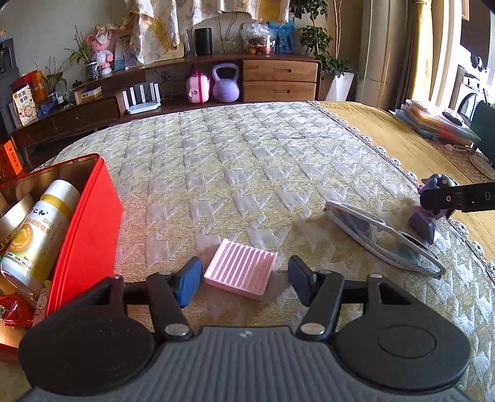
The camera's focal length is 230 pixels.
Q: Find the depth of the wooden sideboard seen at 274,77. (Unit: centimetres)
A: 129.1 centimetres.
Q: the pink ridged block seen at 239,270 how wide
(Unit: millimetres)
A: 41 millimetres.
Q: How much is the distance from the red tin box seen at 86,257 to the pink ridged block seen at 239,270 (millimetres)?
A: 103 millimetres.
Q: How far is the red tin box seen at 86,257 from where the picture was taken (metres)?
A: 0.120 metres.
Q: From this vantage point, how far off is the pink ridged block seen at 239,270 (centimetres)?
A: 15.4 centimetres.
